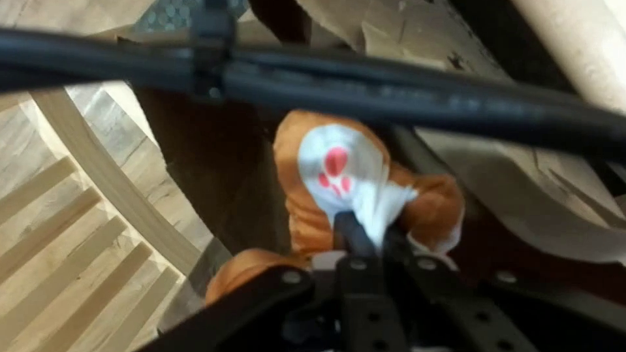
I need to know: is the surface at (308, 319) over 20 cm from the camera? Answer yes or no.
No.
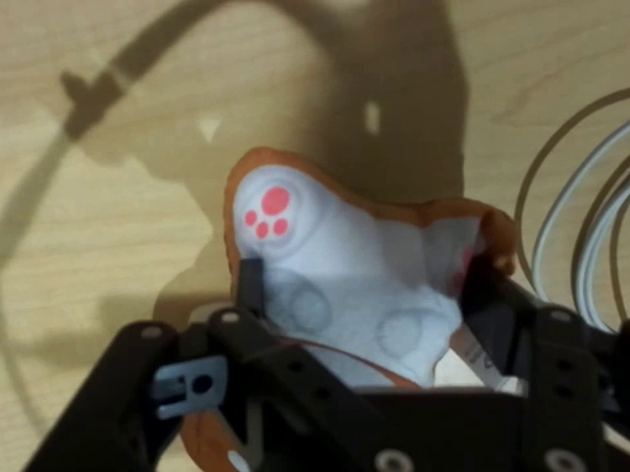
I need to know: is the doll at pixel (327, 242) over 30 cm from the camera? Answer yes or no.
No.
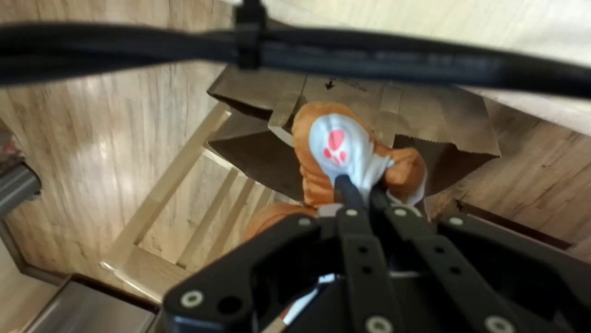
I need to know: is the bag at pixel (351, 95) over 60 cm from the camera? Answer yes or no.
No.
